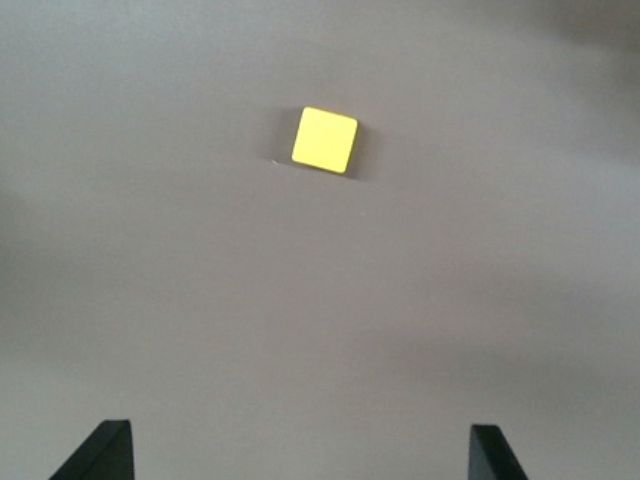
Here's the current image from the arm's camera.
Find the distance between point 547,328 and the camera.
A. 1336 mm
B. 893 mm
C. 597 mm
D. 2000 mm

C.

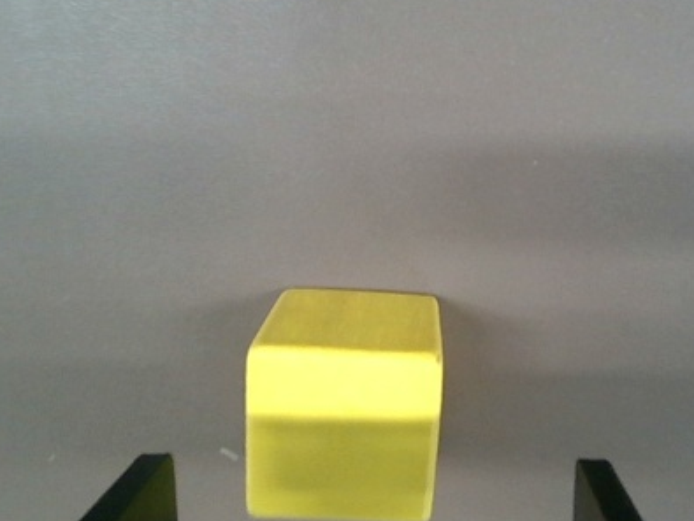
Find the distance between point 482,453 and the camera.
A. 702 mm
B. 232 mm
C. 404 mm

B.

